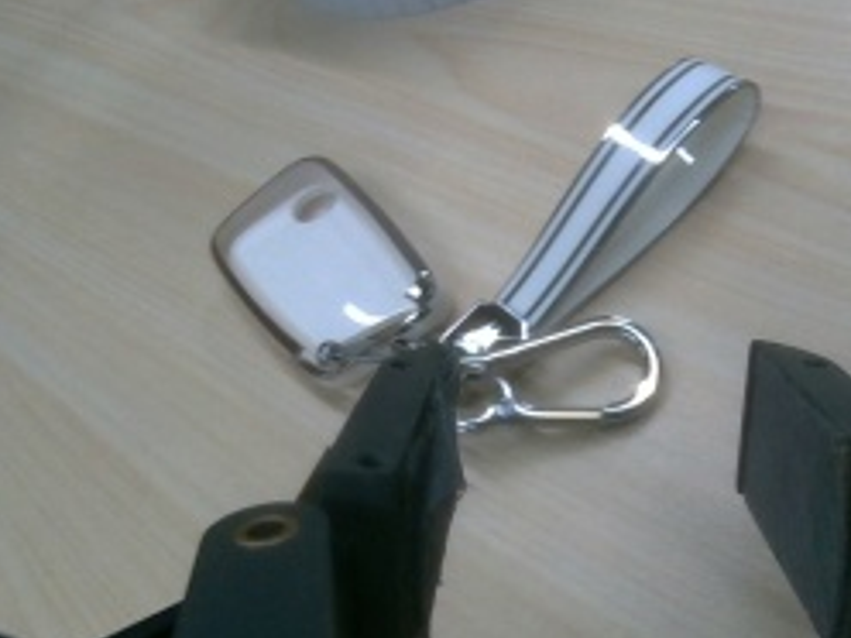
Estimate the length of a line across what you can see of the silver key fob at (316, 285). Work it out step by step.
Physical size: about 3.8 cm
Edge pixels: (268, 327), (390, 222)
Size in pixels = sqrt((390 - 268)^2 + (327 - 222)^2) = 161 px
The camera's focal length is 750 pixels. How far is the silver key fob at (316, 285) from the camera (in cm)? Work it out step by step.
Distance = focal length * physical size / size in pixels = 750 * 3.8 / 161 = 17.7 cm
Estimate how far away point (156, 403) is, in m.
0.188
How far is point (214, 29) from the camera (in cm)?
27.7
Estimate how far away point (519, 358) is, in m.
0.153
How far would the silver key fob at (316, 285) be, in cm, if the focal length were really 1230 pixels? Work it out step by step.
Distance = focal length * physical size / size in pixels = 1230 * 3.8 / 161 = 29.0 cm
